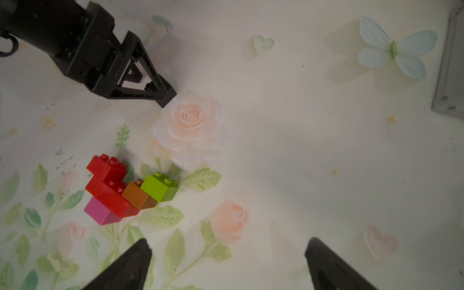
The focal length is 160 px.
Query: Sideways adjustment for the pink brick (mm)?
Result: Around 167 mm left.
Query: How far ahead of the fingertips is the pink brick, measured along the gripper's pointing direction (mm)?
Result: About 87 mm, forward only.
